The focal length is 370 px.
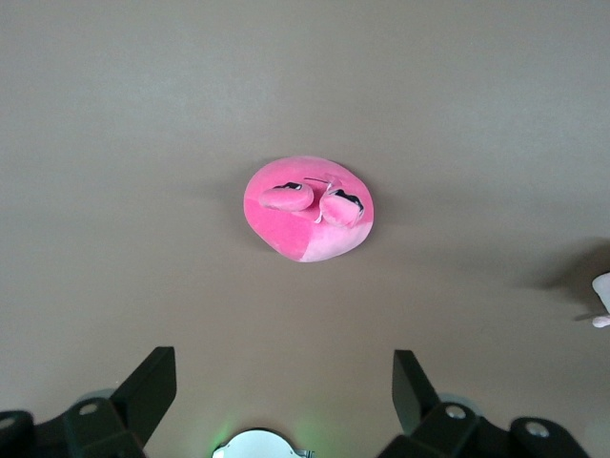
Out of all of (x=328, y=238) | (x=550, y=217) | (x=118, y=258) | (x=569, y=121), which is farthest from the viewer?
(x=118, y=258)

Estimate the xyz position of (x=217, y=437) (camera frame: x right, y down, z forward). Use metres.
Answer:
(-0.174, 0.395, 0.709)

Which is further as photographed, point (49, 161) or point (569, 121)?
point (49, 161)

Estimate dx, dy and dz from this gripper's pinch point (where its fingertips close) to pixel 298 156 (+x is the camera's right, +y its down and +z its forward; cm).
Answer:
(-0.4, -18.2, 41.0)

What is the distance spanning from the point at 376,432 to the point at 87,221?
2.097ft

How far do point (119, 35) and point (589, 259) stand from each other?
2.643ft

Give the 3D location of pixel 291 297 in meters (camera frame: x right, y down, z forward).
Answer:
(-0.028, 0.109, 0.631)

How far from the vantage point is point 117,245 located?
62.5 cm

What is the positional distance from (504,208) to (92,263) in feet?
2.262

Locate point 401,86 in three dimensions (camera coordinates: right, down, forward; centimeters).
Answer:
(13.8, -21.5, 54.0)

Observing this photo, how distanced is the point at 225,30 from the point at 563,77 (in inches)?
19.39

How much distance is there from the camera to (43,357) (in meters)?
0.688

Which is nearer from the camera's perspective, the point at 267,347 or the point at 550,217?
the point at 550,217

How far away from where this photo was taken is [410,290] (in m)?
0.617

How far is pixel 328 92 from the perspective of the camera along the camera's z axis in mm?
547

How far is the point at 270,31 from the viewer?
1.742 feet

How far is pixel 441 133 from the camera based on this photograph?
0.553 m

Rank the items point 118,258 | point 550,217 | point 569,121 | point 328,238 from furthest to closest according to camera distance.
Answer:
point 118,258
point 550,217
point 569,121
point 328,238

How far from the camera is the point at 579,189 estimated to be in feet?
1.844

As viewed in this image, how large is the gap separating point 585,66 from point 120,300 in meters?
0.818

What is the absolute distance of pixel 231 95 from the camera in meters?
0.556

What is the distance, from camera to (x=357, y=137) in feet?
1.843

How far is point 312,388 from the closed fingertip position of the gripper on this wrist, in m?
0.554

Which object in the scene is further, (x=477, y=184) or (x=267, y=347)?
(x=267, y=347)

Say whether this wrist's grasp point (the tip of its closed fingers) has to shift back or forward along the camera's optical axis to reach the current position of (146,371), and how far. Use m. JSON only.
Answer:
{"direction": "back", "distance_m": 0.035}

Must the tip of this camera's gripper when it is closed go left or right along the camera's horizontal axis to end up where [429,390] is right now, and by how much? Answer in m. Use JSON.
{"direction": "right", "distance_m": 0.050}

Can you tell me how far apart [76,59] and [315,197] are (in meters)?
0.441
